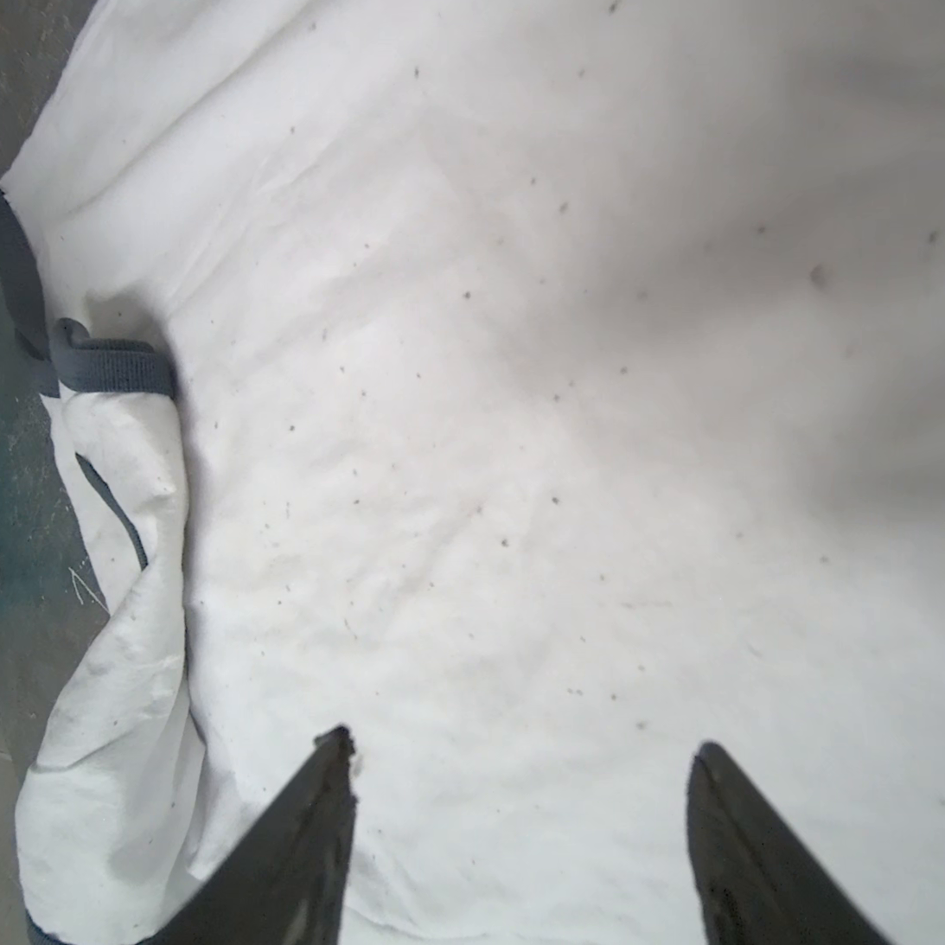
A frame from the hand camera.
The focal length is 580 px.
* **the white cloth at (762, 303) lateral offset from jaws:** Right 4.9 cm.
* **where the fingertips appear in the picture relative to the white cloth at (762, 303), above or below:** Below.
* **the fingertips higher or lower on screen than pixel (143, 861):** Higher.
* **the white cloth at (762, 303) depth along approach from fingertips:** 6.4 cm.
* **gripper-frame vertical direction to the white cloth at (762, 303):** Up.
